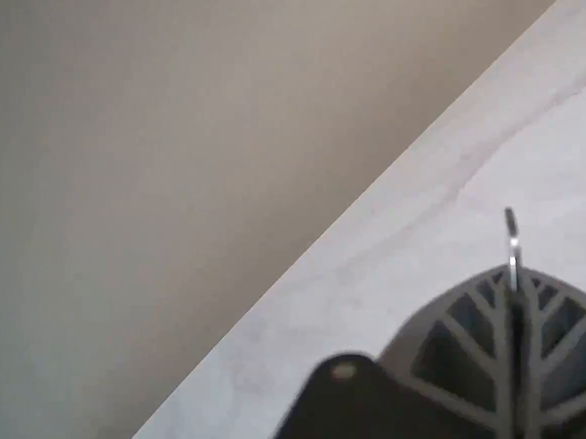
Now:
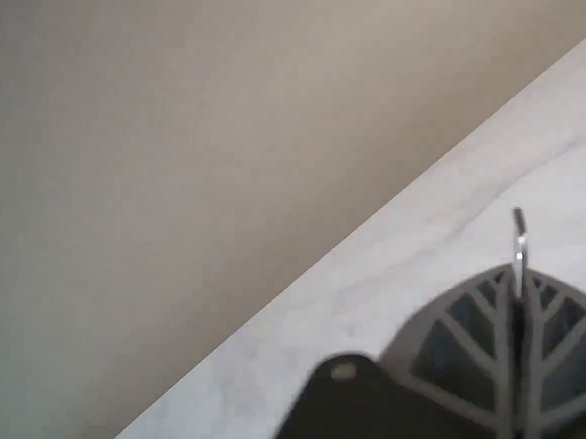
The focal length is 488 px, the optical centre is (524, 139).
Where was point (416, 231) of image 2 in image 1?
[410, 199]
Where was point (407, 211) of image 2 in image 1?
[400, 182]
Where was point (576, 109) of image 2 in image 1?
[560, 64]
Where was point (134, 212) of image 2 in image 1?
[126, 211]
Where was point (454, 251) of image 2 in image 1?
[450, 214]
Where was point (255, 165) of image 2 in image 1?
[242, 151]
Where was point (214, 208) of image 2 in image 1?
[205, 199]
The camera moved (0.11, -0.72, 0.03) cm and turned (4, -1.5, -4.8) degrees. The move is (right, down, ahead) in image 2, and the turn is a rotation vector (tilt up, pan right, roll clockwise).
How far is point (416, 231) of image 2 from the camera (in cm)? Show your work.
In image 1: (410, 199)
Lens distortion: small
Corrected for the turn = (410, 199) rotated by (-4, 1.5, 4.8) degrees = (416, 224)
Shift in y = 224 - 231 = -7 px, too small to triangulate
Estimated depth: about 53.9 cm
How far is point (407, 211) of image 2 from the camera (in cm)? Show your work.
In image 1: (400, 182)
Lens distortion: small
Corrected for the turn = (400, 182) rotated by (-4, 1.5, 4.8) degrees = (408, 206)
Shift in y = 206 - 211 = -5 px, too small to triangulate
Estimated depth: about 63.0 cm
